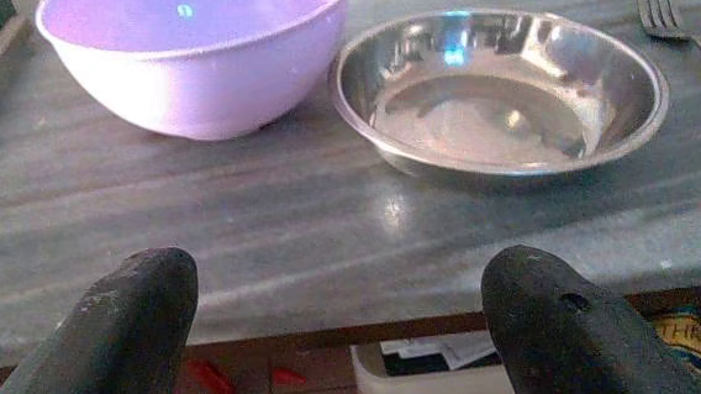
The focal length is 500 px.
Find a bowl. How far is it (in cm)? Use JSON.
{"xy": [156, 59], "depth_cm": 17.8}
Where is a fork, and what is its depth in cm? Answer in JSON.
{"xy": [660, 19], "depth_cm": 29.4}
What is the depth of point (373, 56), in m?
0.247
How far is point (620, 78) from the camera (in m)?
0.221
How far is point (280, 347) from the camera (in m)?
0.182
